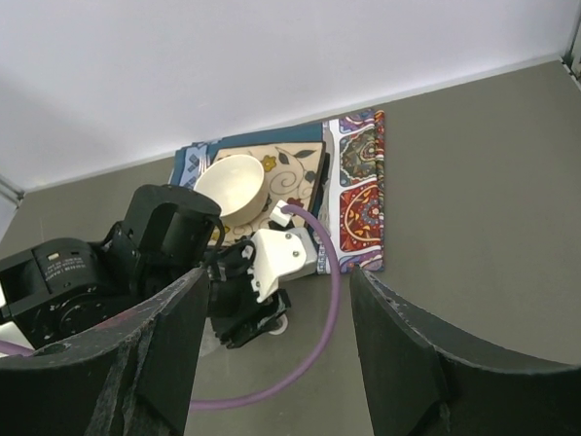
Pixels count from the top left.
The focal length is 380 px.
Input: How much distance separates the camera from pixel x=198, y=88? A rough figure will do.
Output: It's roughly 69 centimetres from the lens.
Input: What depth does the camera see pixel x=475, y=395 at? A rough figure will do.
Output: I'd estimate 5 centimetres.
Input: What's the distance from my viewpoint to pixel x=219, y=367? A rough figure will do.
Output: 49 centimetres.
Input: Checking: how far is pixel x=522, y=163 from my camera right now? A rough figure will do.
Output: Maybe 51 centimetres.
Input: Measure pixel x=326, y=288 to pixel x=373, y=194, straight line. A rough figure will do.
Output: Looks like 15 centimetres.
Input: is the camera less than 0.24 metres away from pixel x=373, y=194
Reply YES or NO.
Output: NO
